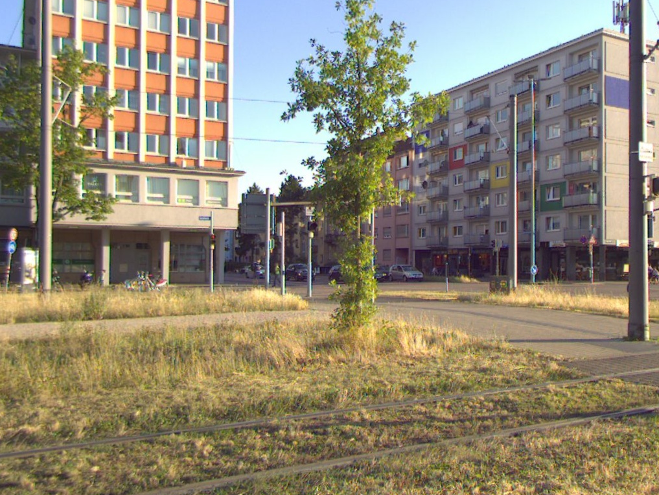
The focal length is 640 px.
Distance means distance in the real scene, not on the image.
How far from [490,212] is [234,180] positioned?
98.0 ft

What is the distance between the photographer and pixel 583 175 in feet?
181

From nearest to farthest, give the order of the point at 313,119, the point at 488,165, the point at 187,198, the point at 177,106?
the point at 313,119
the point at 187,198
the point at 177,106
the point at 488,165

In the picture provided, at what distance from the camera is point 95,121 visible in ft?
147

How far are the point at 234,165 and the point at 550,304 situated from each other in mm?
34769

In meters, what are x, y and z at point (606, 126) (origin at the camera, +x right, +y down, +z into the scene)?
(24.01, -10.08, 53.57)

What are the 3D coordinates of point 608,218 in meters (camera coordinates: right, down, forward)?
(24.20, -2.42, 53.52)

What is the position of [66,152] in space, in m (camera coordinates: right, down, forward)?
(-14.45, -5.06, 36.66)

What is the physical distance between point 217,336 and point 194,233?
4342 centimetres

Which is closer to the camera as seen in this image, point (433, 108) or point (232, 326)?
point (433, 108)

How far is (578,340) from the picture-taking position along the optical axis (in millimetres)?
10797

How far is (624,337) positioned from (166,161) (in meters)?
39.3

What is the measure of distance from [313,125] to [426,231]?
68425mm

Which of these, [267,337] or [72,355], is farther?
[267,337]

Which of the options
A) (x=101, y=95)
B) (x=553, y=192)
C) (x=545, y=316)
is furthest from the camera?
(x=553, y=192)

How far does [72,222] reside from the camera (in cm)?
4635

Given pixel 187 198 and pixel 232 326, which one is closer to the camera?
pixel 232 326

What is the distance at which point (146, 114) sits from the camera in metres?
46.2

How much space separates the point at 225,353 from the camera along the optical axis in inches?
374

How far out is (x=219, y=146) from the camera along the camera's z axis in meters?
50.0

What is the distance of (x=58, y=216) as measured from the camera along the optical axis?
4339cm

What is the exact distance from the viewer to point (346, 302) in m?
10.2

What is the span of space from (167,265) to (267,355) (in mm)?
45390
